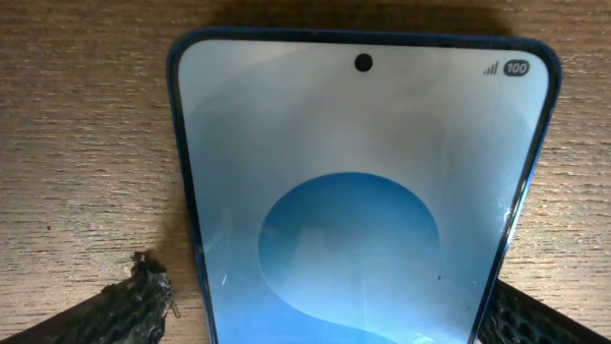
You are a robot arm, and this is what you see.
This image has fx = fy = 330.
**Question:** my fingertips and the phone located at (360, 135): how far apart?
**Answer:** I estimate 5.0 centimetres.

